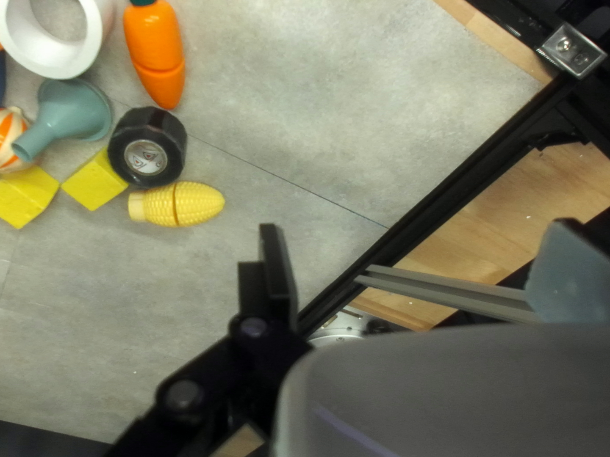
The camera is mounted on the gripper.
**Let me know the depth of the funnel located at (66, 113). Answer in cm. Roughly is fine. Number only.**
32

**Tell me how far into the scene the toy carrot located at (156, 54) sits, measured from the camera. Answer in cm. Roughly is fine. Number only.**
28

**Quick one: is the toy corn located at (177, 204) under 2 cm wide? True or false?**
False

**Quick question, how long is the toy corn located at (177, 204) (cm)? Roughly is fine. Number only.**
8

